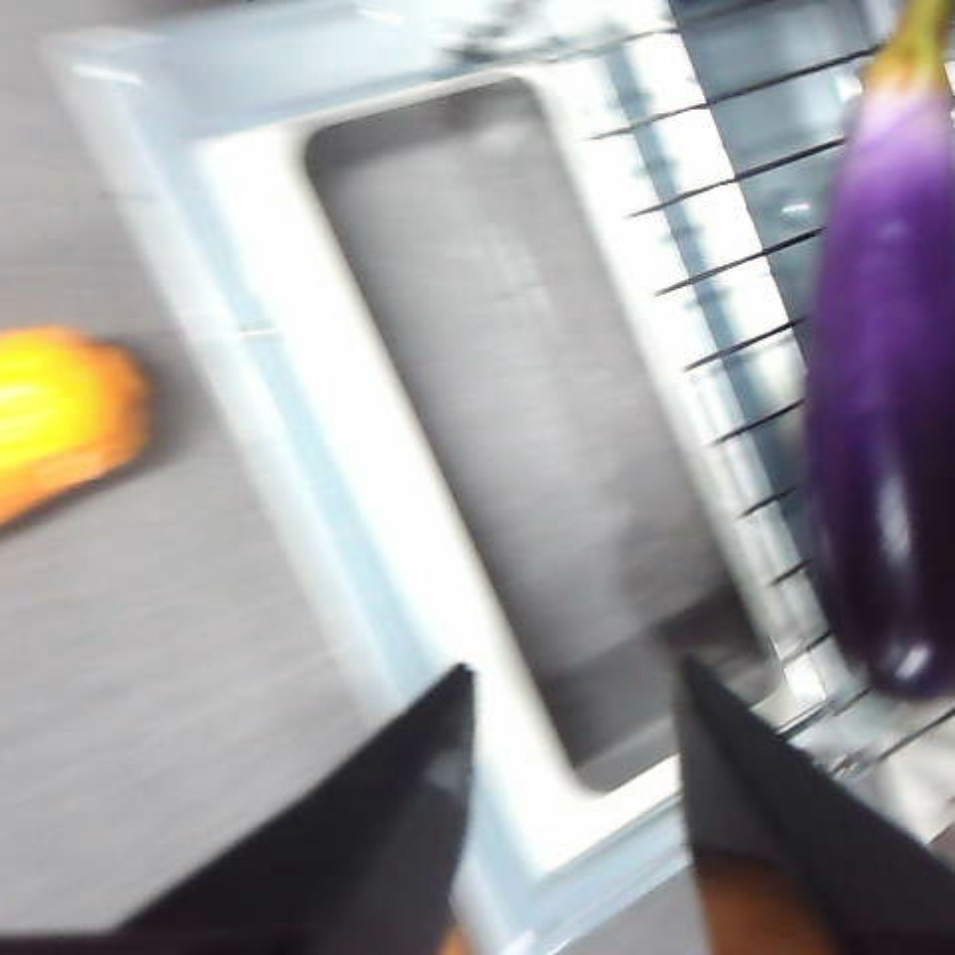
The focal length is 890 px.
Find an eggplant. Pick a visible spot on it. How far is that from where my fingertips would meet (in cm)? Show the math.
Where the fingertips would meet: at (579, 690), depth ≈ 12.3 cm
Eggplant: at (890, 398), depth ≈ 24.9 cm
Ahead = object depth - fingertip depth = 24.9 - 12.3 = 12.6 cm
Right of the fingertips ≈ 8.7 cm
Down from the fingertips ≈ -5.1 cm
Distance = sqrt(ahead^2 + right^2 + down^2) = sqrt(12.6^2 + 8.7^2 + (-5.1)^2) = 16.1 cm
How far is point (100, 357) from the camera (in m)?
0.244
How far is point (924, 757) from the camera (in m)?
0.315
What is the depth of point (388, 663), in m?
0.300
